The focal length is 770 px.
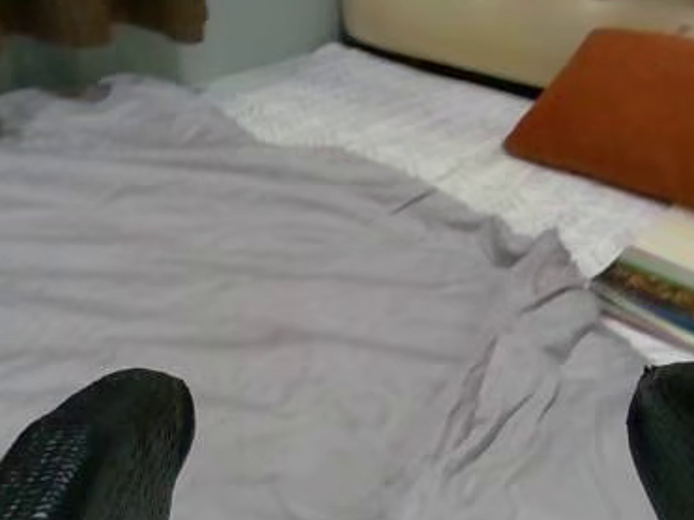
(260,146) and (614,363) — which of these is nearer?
(614,363)

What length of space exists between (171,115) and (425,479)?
2.212 ft

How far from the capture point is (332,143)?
1.005m

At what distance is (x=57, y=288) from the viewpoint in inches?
25.03

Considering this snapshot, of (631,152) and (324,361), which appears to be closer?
(324,361)

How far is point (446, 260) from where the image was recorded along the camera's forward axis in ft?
2.306

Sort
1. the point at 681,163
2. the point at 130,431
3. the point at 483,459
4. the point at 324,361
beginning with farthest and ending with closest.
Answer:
1. the point at 681,163
2. the point at 324,361
3. the point at 483,459
4. the point at 130,431

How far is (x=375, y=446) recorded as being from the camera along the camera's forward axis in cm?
47.9

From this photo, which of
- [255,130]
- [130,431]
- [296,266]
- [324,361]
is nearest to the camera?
[130,431]

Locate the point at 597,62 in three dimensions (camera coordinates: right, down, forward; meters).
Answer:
(0.312, -0.245, 0.959)

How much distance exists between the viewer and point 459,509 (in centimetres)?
38.8

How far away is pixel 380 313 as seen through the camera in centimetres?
61.7

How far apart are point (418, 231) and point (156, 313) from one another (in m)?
0.277

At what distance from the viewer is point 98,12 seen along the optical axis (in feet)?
3.077

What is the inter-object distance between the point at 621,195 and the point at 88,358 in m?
0.632

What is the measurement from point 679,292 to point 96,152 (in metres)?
0.634

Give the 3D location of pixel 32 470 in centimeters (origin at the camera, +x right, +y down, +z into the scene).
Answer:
(-3.0, 2.0, 6.9)

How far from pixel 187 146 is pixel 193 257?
0.234 metres

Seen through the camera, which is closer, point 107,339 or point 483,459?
point 483,459

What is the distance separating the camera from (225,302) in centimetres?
62.5

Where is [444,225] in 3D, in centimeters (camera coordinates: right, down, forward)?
(9.8, -3.4, 76.8)

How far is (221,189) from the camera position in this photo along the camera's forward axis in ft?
2.634

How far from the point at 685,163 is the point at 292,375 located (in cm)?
55.6
